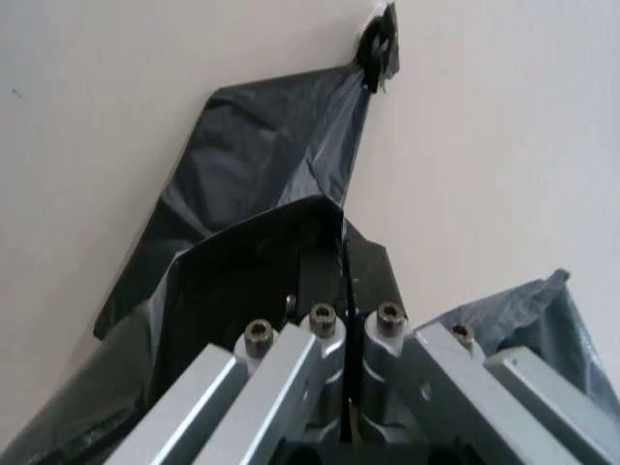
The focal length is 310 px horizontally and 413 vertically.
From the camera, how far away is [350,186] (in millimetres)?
468

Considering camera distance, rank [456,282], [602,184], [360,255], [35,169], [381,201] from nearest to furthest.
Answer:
[360,255] < [35,169] < [381,201] < [456,282] < [602,184]

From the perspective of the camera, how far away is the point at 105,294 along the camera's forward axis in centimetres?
35.7

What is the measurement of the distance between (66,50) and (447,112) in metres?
0.513

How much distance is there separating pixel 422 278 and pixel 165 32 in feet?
1.604

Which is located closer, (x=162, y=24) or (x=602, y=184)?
(x=162, y=24)

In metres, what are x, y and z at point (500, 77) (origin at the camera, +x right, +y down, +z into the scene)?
(0.335, -0.207, 0.546)

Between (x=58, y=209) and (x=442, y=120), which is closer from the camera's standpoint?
(x=58, y=209)

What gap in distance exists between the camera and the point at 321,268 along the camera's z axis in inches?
4.38

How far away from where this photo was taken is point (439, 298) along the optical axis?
604 millimetres

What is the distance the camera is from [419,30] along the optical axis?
46.4 cm

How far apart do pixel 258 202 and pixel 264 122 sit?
0.234 ft

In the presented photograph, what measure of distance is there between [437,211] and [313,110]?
297 millimetres

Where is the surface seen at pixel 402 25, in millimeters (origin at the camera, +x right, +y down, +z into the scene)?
(135, -227, 450)

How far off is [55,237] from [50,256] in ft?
0.053

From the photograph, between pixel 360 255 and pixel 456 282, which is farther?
pixel 456 282

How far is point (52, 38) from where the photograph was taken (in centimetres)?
29.5

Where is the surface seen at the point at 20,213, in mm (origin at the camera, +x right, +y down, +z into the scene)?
(-289, -16, 310)

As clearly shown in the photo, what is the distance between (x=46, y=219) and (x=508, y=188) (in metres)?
0.734

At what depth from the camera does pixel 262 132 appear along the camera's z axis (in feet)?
1.146

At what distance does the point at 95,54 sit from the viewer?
0.311 metres

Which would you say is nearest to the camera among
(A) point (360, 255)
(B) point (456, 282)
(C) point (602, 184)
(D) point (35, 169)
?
(A) point (360, 255)

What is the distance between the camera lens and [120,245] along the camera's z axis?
354mm
